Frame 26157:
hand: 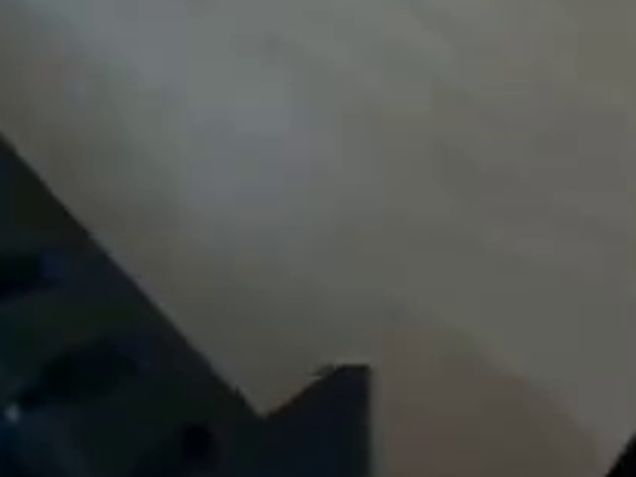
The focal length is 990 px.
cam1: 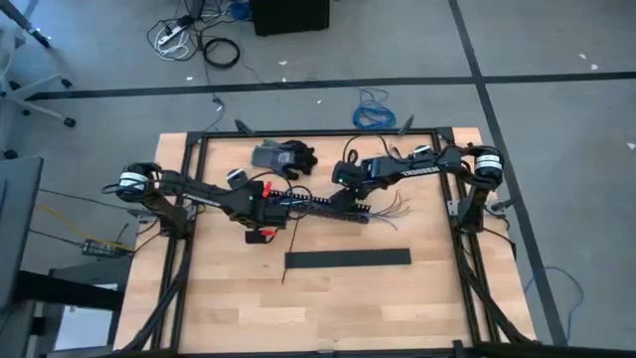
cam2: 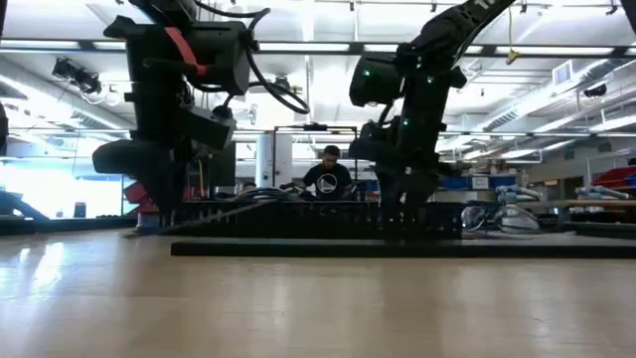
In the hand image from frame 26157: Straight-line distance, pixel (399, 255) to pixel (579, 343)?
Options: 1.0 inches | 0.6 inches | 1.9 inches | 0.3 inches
1.0 inches
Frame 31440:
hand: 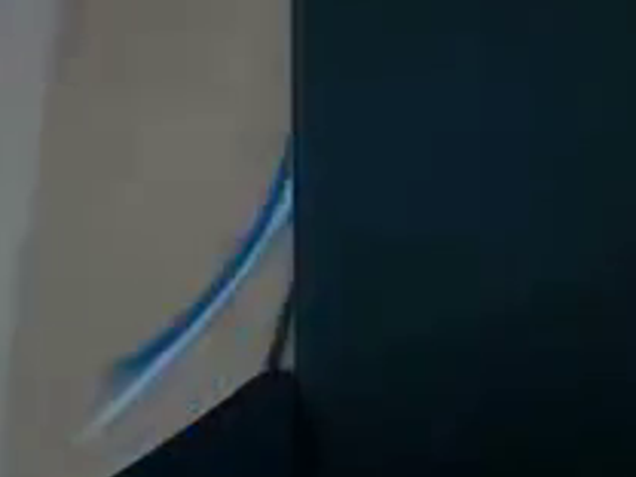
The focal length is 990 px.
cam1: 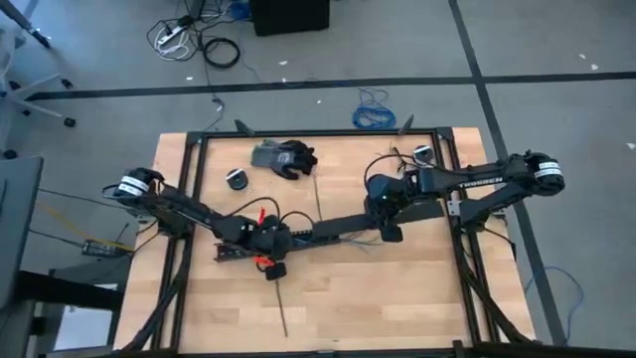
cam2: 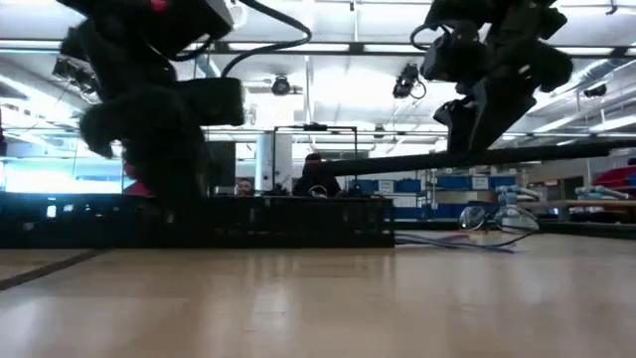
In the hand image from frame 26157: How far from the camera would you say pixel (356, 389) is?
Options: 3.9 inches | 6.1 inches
3.9 inches
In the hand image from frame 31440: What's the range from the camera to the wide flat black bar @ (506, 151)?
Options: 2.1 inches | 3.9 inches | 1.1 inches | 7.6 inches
3.9 inches
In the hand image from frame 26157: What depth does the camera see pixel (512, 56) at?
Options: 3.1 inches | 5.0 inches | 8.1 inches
5.0 inches
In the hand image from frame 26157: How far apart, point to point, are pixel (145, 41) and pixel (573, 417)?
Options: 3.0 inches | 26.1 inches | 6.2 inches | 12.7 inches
3.0 inches
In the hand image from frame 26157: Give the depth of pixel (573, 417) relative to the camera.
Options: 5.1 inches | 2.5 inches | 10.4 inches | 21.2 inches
5.1 inches
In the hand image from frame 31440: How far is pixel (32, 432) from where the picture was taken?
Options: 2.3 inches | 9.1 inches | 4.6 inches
9.1 inches
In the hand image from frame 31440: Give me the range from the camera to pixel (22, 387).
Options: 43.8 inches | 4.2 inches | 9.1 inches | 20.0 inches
9.1 inches
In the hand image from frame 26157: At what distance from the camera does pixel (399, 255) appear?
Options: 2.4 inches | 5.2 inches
5.2 inches
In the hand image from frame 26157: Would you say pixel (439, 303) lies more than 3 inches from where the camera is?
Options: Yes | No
Yes
